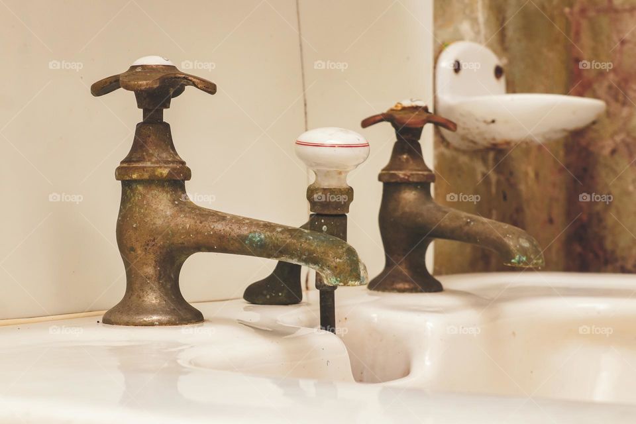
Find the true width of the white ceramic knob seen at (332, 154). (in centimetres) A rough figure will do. I'd estimate 4 centimetres.
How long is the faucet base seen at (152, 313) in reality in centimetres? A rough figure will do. It's 5 centimetres long.
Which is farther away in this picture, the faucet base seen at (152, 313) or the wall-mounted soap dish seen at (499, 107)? My answer is the wall-mounted soap dish.
